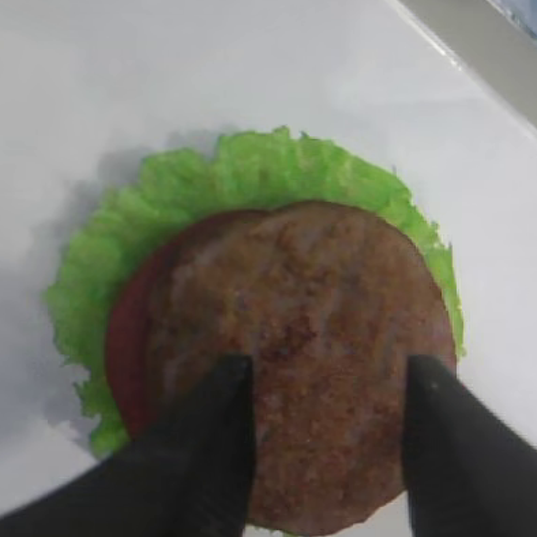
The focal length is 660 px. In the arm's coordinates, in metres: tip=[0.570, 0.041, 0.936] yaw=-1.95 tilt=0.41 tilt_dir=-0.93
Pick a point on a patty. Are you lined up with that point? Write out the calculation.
Patty: pixel (318, 289)
Where the gripper would land: (304, 375)
Gap right in the image ≈ 0.004 m
Gap up in the image ≈ 0.020 m
Image right, in the arm's axes = (cos(yaw), sin(yaw)) = (cos(-1.95), sin(-1.95)) = (-0.370, -0.929)
Image up, in the arm's axes = (-sin(yaw), cos(yaw)) = (0.929, -0.370)
Move = gap right × image right + gap up × image up = 0.004 × (-0.370, -0.929) + 0.020 × (0.929, -0.370) = (0.017, -0.011) m
Target = tip + move = (0.570, 0.041) + (0.017, -0.011) = (0.587, 0.030) m
Distance to move = √(0.017² + (-0.011)²) = 0.02025 m
Lined up (within 0.02 m)? 0.02025 ≥ 0.02, so no
